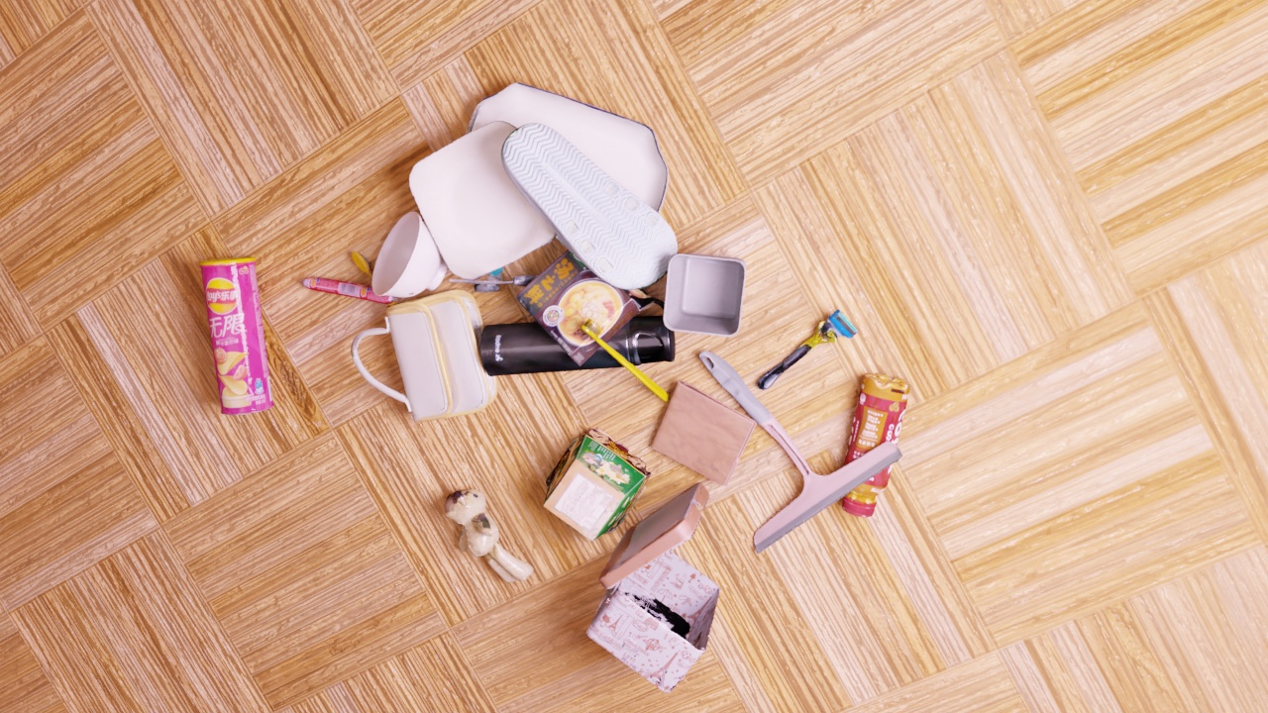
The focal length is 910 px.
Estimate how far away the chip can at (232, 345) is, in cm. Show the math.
Opposite edges: (227, 259), (247, 413)
Real size across the view ≈ 21.4 cm
Apparent size = √((247 - 227)² + (413 - 259)²) = 155 px
Depth = focal length × real size / apparent size = 910 × 21.4 / 155 = 125.6 cm
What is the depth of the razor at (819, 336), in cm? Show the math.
Opposite edges: (760, 389), (848, 319)
Real size across the view ≈ 14.1 cm
Apparent size = √((848 - 760)² + (389 - 319)²) = 112 px
Depth = focal length × real size / apparent size = 910 × 14.1 / 112 = 114.6 cm
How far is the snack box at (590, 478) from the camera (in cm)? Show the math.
Opposite edges: (622, 445), (566, 524)
Real size across the view ≈ 12.4 cm
Apparent size = √((622 - 566)² + (524 - 445)²) = 97 px
Depth = focal length × real size / apparent size = 910 × 12.4 / 97 = 116.3 cm
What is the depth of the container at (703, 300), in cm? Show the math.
Opposite edges: (664, 294), (743, 294)
Real size across the view ≈ 9.5 cm
Apparent size = 743 - 664 = 79 px
Depth = focal length × real size / apparent size = 910 × 9.5 / 79 = 109.4 cm
